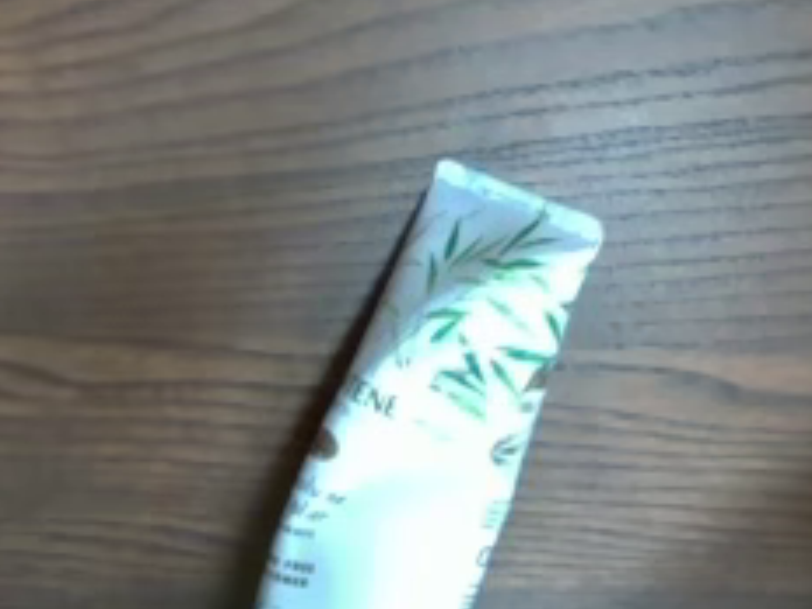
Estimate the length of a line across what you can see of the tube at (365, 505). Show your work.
True span: about 5.4 cm
Edges: (297, 480), (487, 551)
Apparent span = sqrt((487 - 297)^2 + (551 - 480)^2) = 203 px
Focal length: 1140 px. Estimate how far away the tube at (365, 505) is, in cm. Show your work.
Depth = focal length * true span / apparent span = 1140 * 5.4 / 203 = 30.3 cm
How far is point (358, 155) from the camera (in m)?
0.338
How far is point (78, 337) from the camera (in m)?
0.322
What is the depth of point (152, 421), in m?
0.324
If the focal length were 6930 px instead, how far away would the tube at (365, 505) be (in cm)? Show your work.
Depth = focal length * true span / apparent span = 6930 * 5.4 / 203 = 184.3 cm
